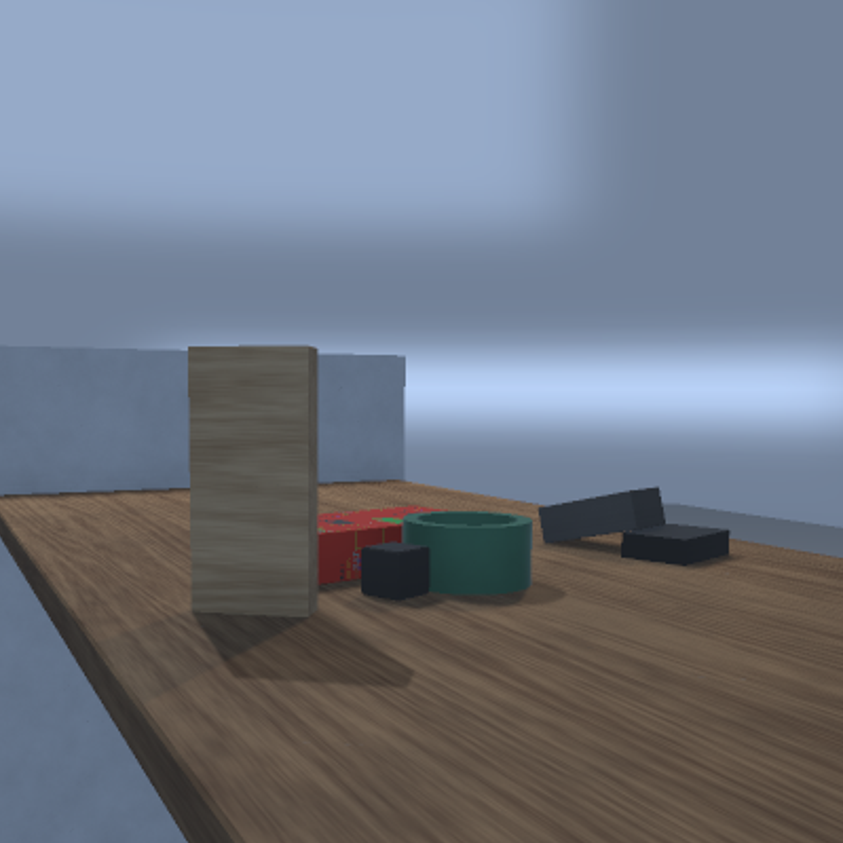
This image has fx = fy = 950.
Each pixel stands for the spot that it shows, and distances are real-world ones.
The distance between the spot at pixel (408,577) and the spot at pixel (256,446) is 0.14 m.
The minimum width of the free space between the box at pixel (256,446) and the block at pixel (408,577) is 0.05 m.
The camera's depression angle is 2 deg.
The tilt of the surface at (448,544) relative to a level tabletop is 90 deg.
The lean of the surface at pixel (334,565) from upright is 0 deg.
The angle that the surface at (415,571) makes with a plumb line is 0 deg.
